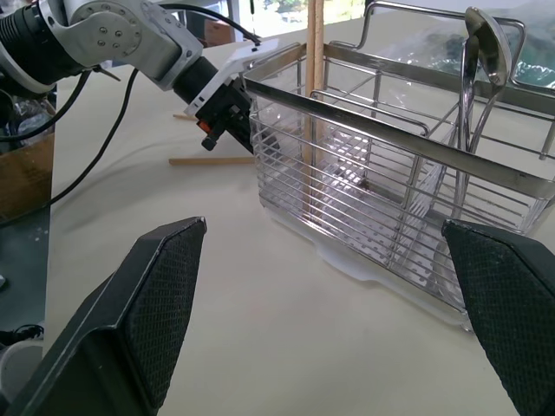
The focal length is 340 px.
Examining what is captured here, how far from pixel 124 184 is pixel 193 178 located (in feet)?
0.254

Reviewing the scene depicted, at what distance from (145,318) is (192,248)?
0.029 meters

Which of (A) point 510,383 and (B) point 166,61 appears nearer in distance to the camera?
(A) point 510,383

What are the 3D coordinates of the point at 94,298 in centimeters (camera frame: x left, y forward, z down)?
(3.2, 6.1, 1.7)

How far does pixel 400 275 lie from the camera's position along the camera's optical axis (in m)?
0.259

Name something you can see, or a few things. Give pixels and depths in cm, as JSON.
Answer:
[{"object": "metal spoon", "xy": [486, 39], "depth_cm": 18.9}]

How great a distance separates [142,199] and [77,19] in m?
0.168

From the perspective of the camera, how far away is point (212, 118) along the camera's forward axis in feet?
1.120

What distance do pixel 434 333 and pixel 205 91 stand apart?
0.279 meters

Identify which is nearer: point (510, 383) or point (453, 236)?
point (510, 383)

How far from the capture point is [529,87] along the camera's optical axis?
7.68 inches

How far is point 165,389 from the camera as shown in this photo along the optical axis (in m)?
0.070

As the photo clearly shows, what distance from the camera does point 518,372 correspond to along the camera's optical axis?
0.069 meters

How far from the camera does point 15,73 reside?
286 mm

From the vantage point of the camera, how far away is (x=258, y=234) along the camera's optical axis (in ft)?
1.024

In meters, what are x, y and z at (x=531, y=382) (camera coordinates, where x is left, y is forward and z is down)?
(-0.050, 0.066, 0.034)

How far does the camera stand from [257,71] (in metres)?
0.253

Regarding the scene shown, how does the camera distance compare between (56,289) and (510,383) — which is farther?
(56,289)
